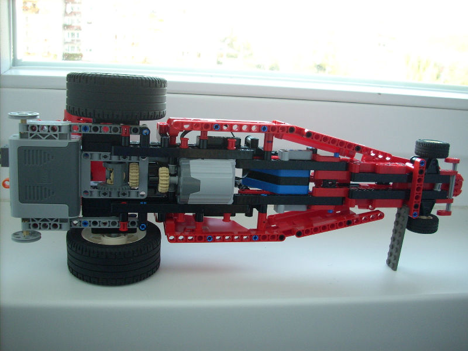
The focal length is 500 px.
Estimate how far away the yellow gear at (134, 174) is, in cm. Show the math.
Opposite edges: (134, 162), (133, 188)
True size: about 2.3 cm
Size in the image = sqrt((134 - 133)^2 + (188 - 162)^2) = 26 px
Distance = focal length * true size / size in the image = 500 * 2.3 / 26 = 44.2 cm
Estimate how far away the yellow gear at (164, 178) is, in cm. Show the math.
Opposite edges: (164, 166), (163, 193)
True size: about 2.2 cm
Size in the image = sqrt((164 - 163)^2 + (193 - 166)^2) = 27 px
Distance = focal length * true size / size in the image = 500 * 2.2 / 27 = 40.7 cm
